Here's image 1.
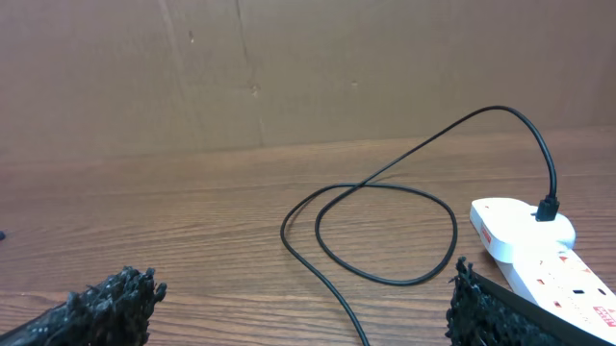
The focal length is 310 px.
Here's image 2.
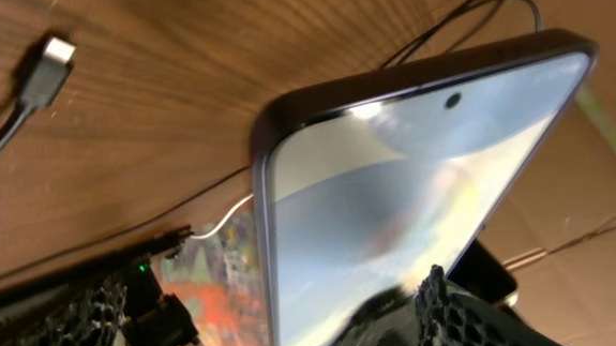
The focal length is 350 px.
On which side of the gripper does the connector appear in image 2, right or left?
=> left
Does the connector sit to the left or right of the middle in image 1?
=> right
